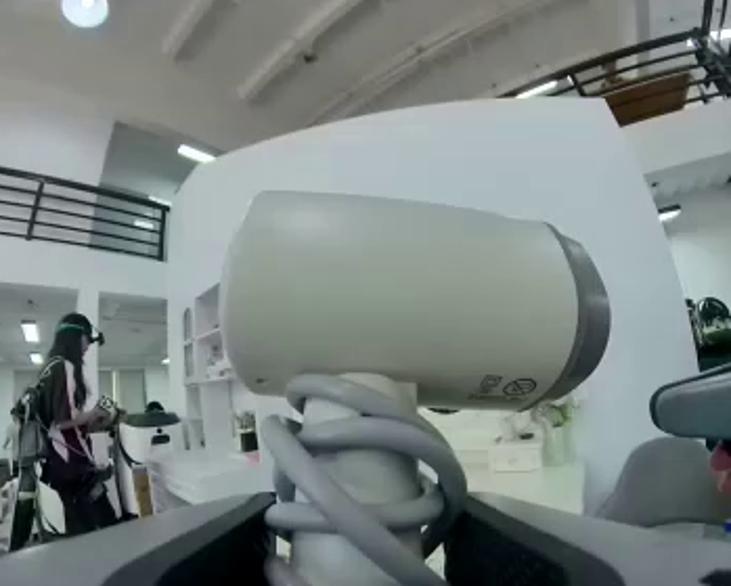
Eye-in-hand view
Q: Tell me if the spot at (505, 210) is nearer to the camera than 1600 millimeters.
A: Yep.
Q: Where along the depth axis is the spot at (281, 285), counting from the camera, in millimetres? Leave out the unit.
A: 95
Q: Which of the spot at (384, 296) and the spot at (172, 245) is at the greater distance from the camera?
A: spot at (172, 245)
